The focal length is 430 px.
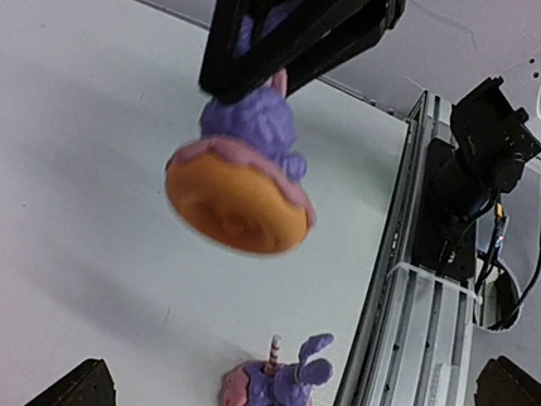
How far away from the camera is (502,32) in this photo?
0.467 meters

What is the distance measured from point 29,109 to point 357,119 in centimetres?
39.6

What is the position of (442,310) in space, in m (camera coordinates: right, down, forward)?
(0.160, 0.104, 0.376)

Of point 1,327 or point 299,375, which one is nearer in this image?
point 299,375

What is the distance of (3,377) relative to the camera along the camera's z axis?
0.844ft

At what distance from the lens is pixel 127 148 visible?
41.3 cm

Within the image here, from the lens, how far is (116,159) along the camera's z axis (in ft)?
1.319

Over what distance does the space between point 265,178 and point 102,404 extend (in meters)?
0.083

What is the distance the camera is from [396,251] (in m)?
0.413

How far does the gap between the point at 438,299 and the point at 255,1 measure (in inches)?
13.10

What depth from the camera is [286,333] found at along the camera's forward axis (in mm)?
341

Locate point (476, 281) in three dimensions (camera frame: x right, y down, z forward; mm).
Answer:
(212, 85, 407)

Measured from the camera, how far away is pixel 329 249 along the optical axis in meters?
0.404

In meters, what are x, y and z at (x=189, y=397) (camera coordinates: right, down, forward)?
(-0.060, 0.143, 0.291)

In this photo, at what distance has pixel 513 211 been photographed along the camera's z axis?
491 mm

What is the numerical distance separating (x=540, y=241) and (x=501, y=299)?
13.2cm

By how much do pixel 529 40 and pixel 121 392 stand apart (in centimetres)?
59.1

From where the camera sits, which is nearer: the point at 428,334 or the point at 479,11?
the point at 428,334

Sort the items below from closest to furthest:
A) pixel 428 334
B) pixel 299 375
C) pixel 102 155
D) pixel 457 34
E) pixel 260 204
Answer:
pixel 260 204
pixel 299 375
pixel 428 334
pixel 102 155
pixel 457 34

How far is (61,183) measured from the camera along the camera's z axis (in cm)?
36.8

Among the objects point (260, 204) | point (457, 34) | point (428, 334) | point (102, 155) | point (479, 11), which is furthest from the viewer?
point (457, 34)

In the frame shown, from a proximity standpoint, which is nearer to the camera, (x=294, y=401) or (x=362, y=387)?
(x=294, y=401)

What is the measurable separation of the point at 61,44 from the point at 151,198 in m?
0.270
